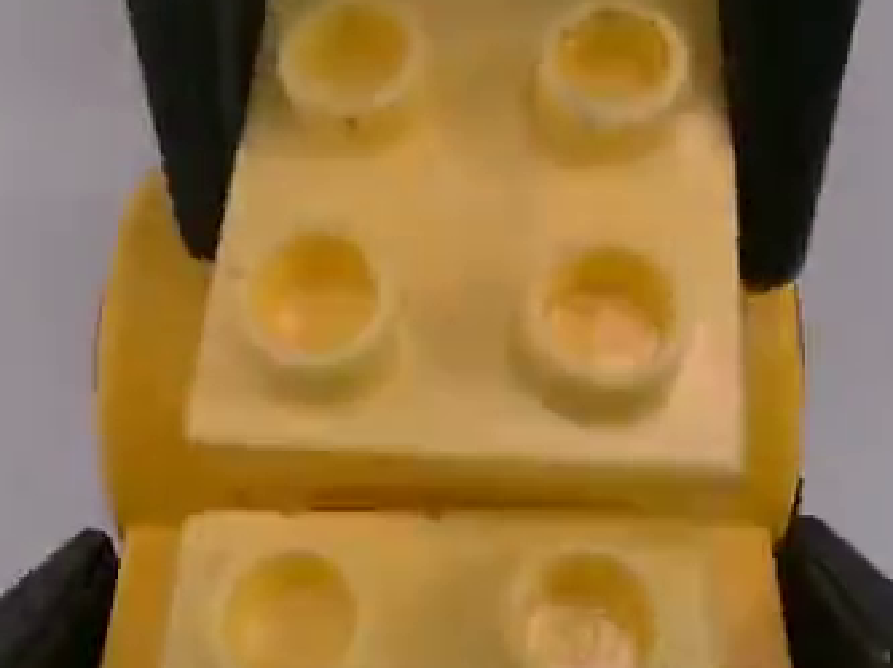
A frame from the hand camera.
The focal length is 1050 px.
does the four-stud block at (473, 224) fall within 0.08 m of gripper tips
yes
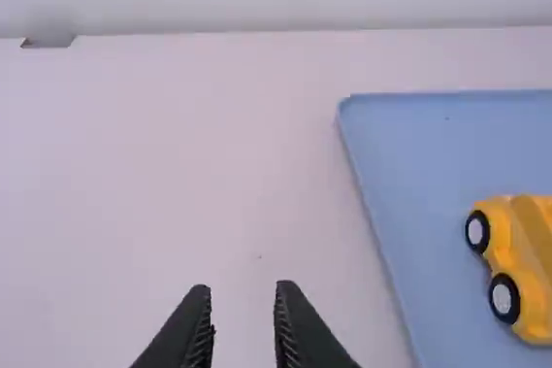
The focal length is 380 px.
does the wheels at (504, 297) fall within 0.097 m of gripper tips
no
